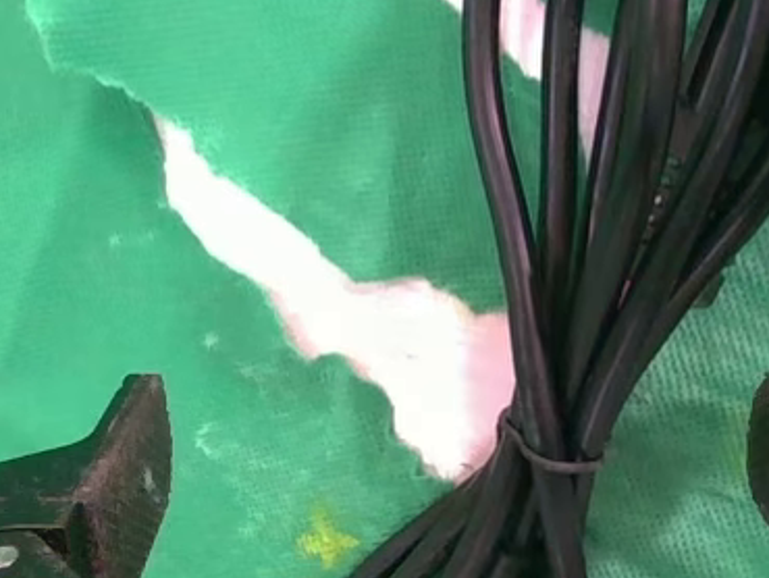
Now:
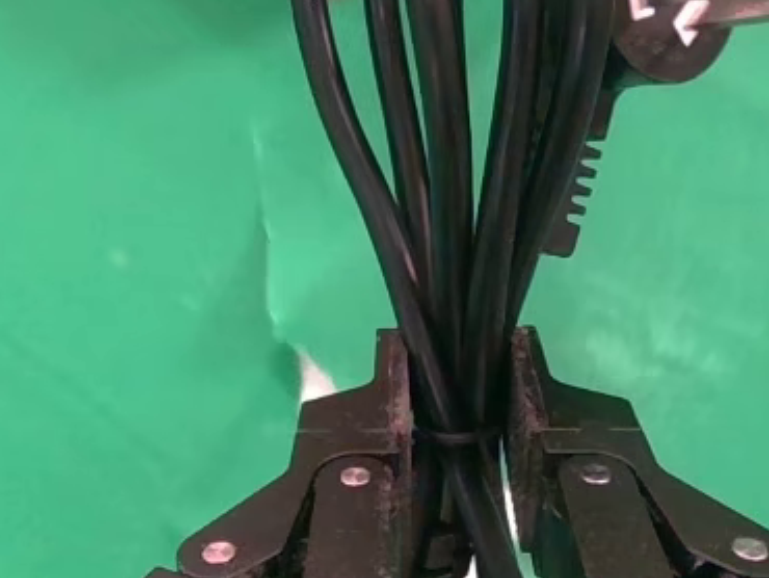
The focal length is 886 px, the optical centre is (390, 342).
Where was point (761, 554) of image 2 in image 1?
on the gripper
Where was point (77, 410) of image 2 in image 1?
out of view
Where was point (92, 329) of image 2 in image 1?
out of view
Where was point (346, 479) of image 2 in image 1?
on the gripper
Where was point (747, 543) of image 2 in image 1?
on the gripper
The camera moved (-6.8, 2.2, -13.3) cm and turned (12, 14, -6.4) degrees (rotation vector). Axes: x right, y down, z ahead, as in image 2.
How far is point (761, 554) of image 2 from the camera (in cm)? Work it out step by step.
Same point in image 1: it moves with the camera, so can't triangulate
Depth by eye ~ 10.5 cm
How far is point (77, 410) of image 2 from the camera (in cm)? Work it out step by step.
Same point in image 1: out of view, so can't triangulate
Depth by eye ~ 31.7 cm
